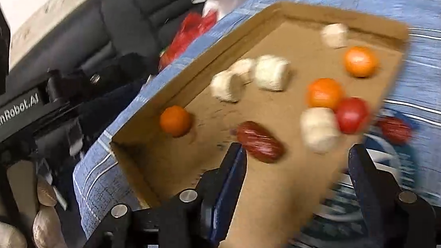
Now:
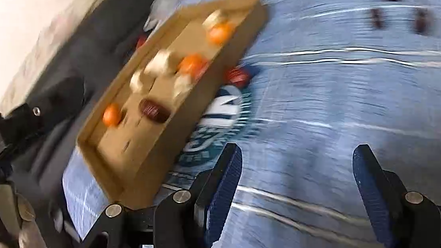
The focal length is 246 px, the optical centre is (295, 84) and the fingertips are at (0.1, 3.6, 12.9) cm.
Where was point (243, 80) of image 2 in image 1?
[402, 136]
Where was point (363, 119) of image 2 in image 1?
out of view
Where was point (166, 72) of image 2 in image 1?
[271, 87]
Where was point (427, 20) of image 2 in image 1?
out of view
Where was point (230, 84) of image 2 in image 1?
[379, 135]
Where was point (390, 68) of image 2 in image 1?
out of view
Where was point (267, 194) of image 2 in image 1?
out of view
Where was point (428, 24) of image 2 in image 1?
out of view
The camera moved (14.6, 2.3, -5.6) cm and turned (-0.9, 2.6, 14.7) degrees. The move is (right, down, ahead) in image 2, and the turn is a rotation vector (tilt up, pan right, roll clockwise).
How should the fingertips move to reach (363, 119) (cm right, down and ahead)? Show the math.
In image 1: out of view, so can't triangulate
Depth ~ 18.4 cm
Right of the camera ~ 5.3 cm
Down from the camera ~ 2.7 cm
From the fingertips = (right, down, depth) - fingertips = (5.3, 2.7, 18.4) - (0.1, 3.6, 12.9) = (5.2, -0.9, 5.5) cm
Between the fingers? no
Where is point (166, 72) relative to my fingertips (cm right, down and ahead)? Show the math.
In image 1: (271, 87)
Lens distortion: too large to triangulate
Depth ~ 30.7 cm
Right of the camera ~ -18.0 cm
Down from the camera ~ -1.6 cm
From the fingertips = (right, down, depth) - fingertips = (-18.0, -1.6, 30.7) - (0.1, 3.6, 12.9) = (-18.1, -5.2, 17.8) cm
Between the fingers? no
